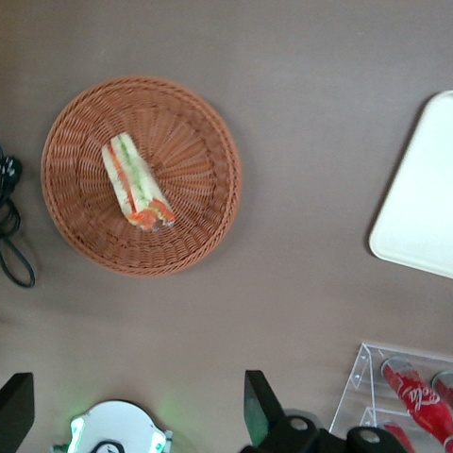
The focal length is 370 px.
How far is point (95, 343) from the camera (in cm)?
67.8
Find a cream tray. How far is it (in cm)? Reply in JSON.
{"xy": [443, 189], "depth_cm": 55.9}
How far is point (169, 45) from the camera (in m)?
0.53
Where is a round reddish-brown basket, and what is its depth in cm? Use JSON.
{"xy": [198, 142], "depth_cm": 56.1}
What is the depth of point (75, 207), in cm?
58.0
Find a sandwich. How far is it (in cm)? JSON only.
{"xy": [135, 180], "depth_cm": 49.4}
